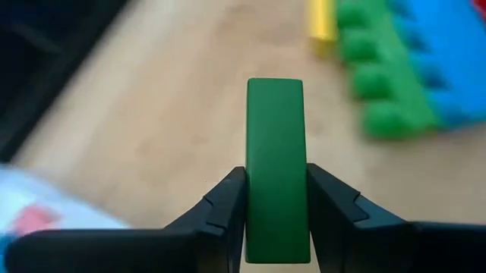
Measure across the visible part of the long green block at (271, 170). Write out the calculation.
Physical size ≈ 2.3 cm
Opposite edges: (246, 170), (305, 170)
Size in the image = 305 − 246 = 59 px
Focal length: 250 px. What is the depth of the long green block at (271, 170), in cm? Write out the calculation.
Depth = focal length × physical size ÷ size in the image = 250 × 2.3 ÷ 59 = 9.7 cm
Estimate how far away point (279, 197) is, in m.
0.092
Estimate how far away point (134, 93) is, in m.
0.244
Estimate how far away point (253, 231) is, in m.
0.089
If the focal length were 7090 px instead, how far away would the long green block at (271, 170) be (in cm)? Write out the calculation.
Depth = focal length × physical size ÷ size in the image = 7090 × 2.3 ÷ 59 = 276.4 cm
